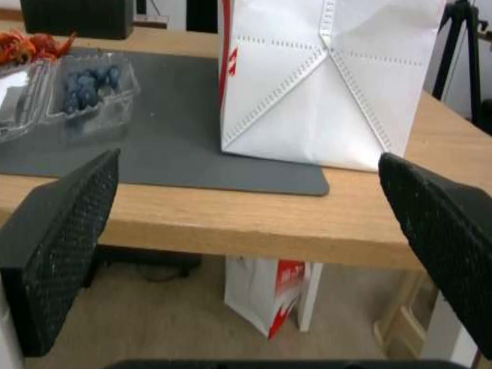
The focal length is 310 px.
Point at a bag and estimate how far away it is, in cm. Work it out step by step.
Location: (262, 287)
Endpoints: (224, 295), (298, 300)
Size in pixels = sqrt((298 - 224)**2 + (300 - 295)**2) = 74 px
Physical size ~ 27.2 cm
Distance from the camera = focal length * physical size / size in pixels = 310 * 27.2 / 74 = 113.9 cm
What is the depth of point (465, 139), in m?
0.436
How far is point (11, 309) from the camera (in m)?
0.067
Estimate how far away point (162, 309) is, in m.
1.152
